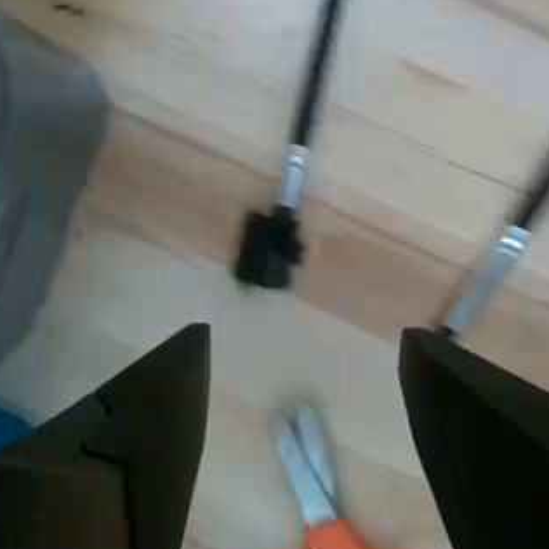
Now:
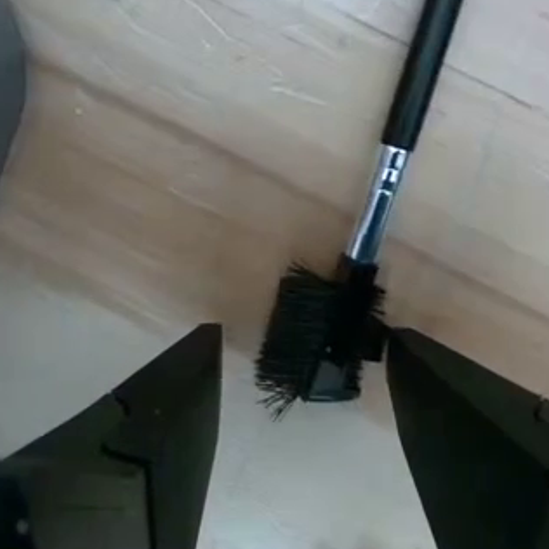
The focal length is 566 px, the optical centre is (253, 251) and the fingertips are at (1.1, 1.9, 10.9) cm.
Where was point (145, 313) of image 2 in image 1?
[169, 244]
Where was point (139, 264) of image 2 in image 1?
[165, 216]
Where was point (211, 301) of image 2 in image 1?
[204, 234]
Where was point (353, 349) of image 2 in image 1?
[284, 257]
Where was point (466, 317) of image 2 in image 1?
[347, 236]
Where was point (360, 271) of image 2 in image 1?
[286, 212]
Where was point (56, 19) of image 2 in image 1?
[121, 86]
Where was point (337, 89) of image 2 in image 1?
[267, 115]
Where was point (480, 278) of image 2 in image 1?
[353, 214]
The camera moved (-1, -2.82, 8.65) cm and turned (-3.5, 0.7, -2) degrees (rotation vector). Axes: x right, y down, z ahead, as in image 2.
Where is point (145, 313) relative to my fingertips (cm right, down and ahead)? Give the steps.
In image 1: (169, 244)
Lens distortion: small
Corrected for the turn = (169, 244) rotated by (3.5, -0.7, 2) degrees = (163, 206)
Shift in y = 206 - 313 = -107 px
Pixels from centre = 206 - 251 = -45 px
Depth = (focal length · move down - pixels from centre · move ahead) / shift = (566 · (-2.82) - (-45) · 8.65) / (-107) = (-1596.12 - (-389.25)) / (-107) = -1206.87 / (-107) = 11.3 cm
Right of the camera = (x - centre x) · depth / focal length = (145 - 253) · 11.3 / 566 = -2.2 cm
Down from the camera = (y - centre y) · depth / focal length = (313 - 251) · 11.3 / 566 = 1.2 cm
From the fingertips = (right, down, depth) - fingertips = (-2.2, 1.2, 11.3) - (1.1, 1.9, 10.9) = (-3.3, -0.7, 0.4) cm
Between the fingers? maybe
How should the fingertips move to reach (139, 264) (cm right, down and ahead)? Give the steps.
In image 1: (165, 216)
Lens distortion: small
Corrected for the turn = (165, 216) rotated by (3.5, -0.7, 2) degrees = (159, 178)
Shift in y = 178 - 264 = -86 px
Pixels from centre = 178 - 251 = -73 px
Depth = (focal length · move down - pixels from centre · move ahead) / shift = (566 · (-2.82) - (-73) · 8.65) / (-86) = (-1596.12 - (-631.45)) / (-86) = -964.67 / (-86) = 11.2 cm
Right of the camera = (x - centre x) · depth / focal length = (139 - 253) · 11.2 / 566 = -2.3 cm
Down from the camera = (y - centre y) · depth / focal length = (264 - 251) · 11.2 / 566 = 0.3 cm
From the fingertips = (right, down, depth) - fingertips = (-2.3, 0.3, 11.2) - (1.1, 1.9, 10.9) = (-3.4, -1.6, 0.3) cm
Between the fingers? maybe
